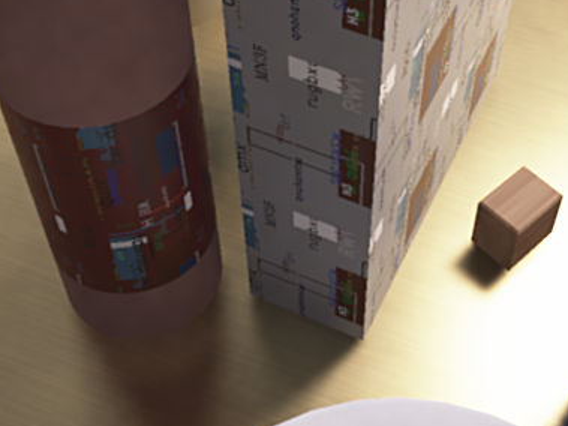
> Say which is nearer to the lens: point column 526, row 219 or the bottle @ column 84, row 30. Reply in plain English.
The bottle @ column 84, row 30 is closer.
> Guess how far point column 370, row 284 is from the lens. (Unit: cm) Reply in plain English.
About 44.1 cm from the camera.
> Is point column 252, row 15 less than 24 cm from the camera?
No.
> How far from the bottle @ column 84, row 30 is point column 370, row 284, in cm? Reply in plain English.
Somewhere around 18.0 cm.
